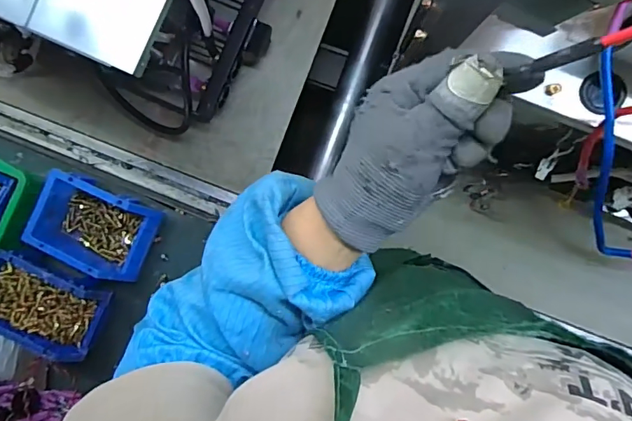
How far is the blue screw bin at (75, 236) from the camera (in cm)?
64.5
